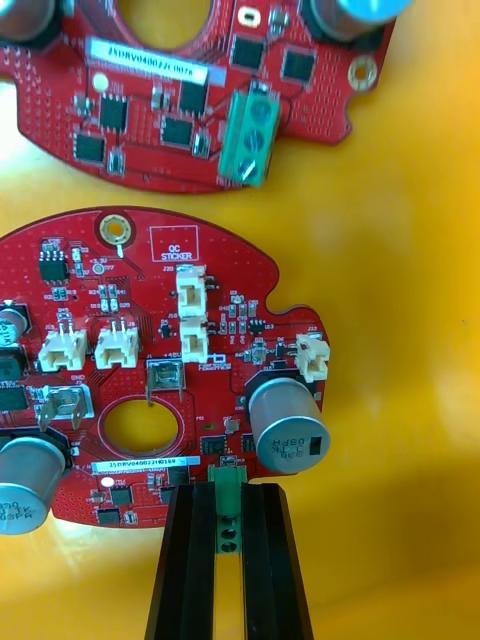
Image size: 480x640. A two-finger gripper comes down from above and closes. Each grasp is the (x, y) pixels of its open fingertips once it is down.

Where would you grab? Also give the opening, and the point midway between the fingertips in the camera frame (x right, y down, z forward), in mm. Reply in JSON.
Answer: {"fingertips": [[170, 133], [318, 150]], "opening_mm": 31, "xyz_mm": [3, -35, 81]}

